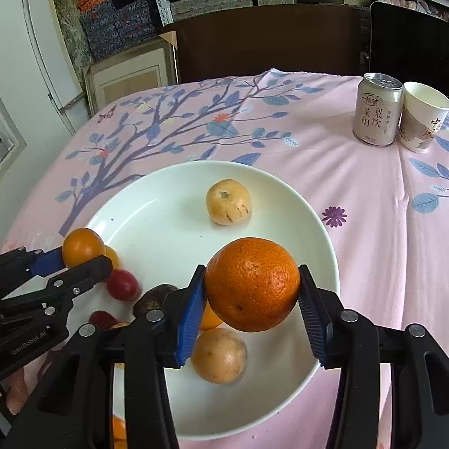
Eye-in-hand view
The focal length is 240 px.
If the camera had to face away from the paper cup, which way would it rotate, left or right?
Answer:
Left
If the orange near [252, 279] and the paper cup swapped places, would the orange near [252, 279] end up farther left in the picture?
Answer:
No
